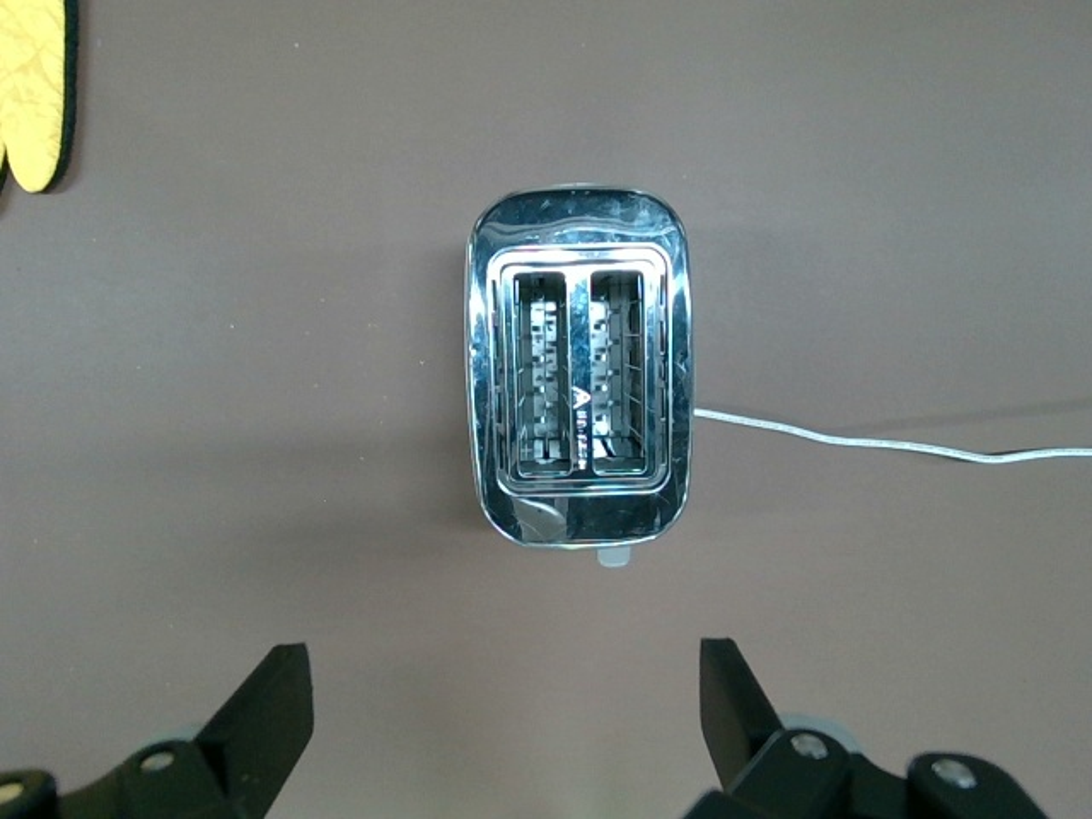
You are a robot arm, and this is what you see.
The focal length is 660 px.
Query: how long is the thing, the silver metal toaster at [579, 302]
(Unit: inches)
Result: 9.5 inches.
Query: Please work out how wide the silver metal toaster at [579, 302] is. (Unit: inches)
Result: 5.9 inches.
